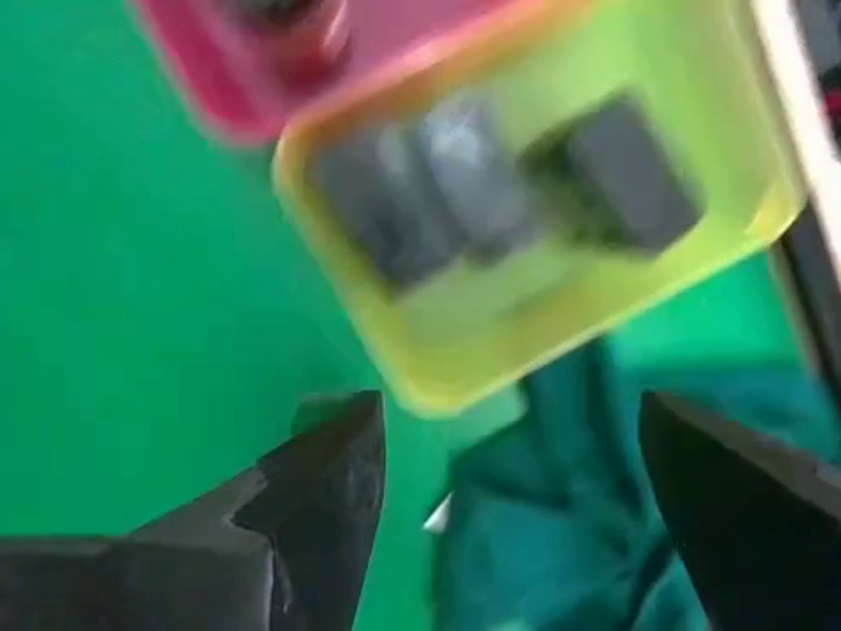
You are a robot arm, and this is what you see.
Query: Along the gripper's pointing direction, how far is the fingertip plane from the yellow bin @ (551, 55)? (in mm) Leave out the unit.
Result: 203
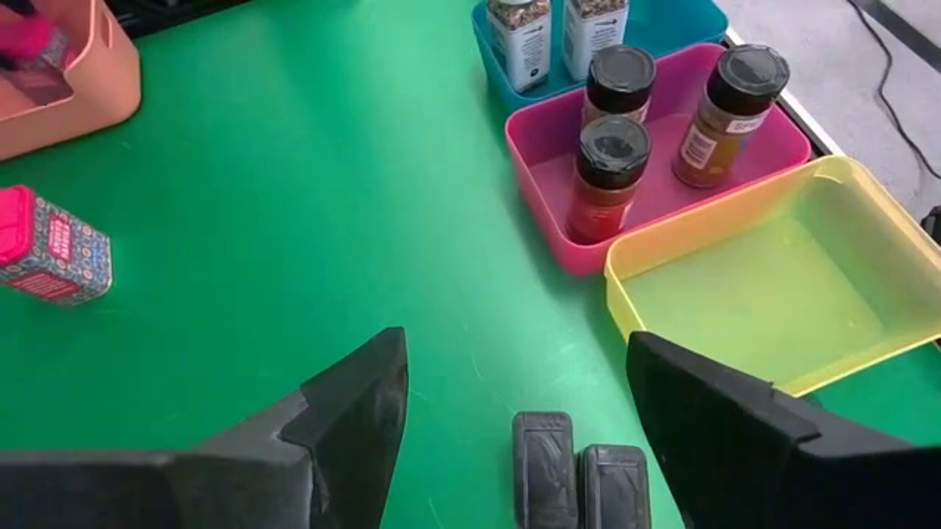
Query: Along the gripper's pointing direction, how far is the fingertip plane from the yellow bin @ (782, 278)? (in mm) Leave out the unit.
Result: 233
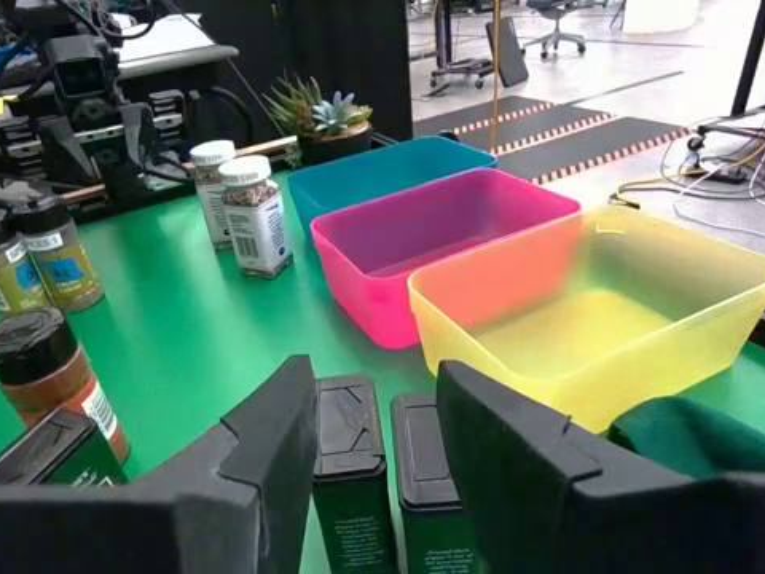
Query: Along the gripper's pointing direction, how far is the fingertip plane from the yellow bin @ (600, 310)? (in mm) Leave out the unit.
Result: 258
